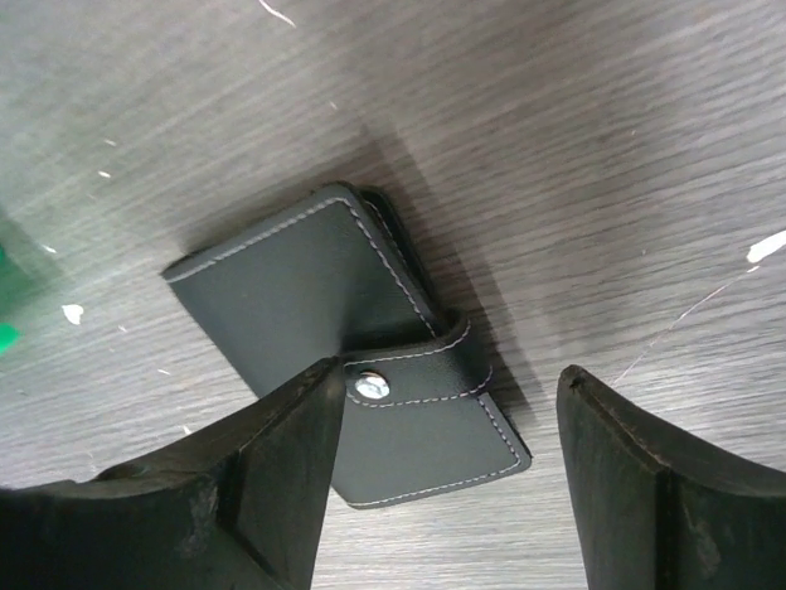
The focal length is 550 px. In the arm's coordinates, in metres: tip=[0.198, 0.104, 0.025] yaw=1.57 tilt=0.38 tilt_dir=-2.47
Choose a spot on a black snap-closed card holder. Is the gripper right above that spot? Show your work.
Black snap-closed card holder: pixel (307, 290)
Where the gripper would land: (449, 373)
Offset right in the image ≈ -0.039 m
Offset up in the image ≈ 0.021 m
Image right, in the arm's axes = (cos(yaw), sin(yaw)) = (cos(1.57), sin(1.57)) = (0.001, 1.000)
Image up, in the arm's axes = (-sin(yaw), cos(yaw)) = (-1.000, 0.001)
Move = offset right × image right + offset up × image up = -0.039 × (0.001, 1.000) + 0.021 × (-1.000, 0.001) = (-0.021, -0.039) m
Goal = tip + move = (0.198, 0.104) + (-0.021, -0.039) = (0.177, 0.065) m
Distance to move = √((-0.021)² + (-0.039)²) = 0.044 m
Lined up (within 0.02 m)? 0.044 ≥ 0.02, so no
